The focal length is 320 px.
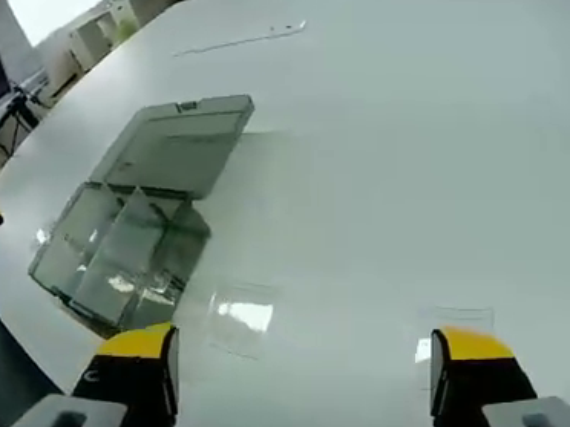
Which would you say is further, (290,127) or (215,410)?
(290,127)

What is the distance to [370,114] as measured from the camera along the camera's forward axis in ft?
0.981

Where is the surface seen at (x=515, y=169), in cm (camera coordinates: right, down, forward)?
(18.4, -3.2, 20.9)

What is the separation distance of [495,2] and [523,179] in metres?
0.454

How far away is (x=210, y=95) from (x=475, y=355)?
1.420 ft

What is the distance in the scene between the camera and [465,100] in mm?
272

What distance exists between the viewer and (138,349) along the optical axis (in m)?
0.083

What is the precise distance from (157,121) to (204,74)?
7.07 inches

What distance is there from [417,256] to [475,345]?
0.124m

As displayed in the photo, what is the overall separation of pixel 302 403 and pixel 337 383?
2.4 cm

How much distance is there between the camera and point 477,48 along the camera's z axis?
0.322 m

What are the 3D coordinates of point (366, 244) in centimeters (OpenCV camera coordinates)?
(5.6, 2.2, 21.8)

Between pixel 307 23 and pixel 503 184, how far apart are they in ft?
1.455

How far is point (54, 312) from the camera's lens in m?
0.263

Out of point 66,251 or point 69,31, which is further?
point 69,31

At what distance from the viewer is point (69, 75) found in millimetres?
3803

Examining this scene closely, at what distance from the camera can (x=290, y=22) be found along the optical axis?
525mm

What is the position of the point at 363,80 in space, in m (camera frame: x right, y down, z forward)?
(0.090, -0.151, 0.338)

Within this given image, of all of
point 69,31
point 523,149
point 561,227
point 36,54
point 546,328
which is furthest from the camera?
point 69,31

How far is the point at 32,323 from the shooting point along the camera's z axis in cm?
26.2

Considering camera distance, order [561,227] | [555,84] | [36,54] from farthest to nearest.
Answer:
[36,54] → [555,84] → [561,227]

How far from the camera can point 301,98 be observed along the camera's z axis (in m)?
0.348

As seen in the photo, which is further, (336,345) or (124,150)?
(124,150)
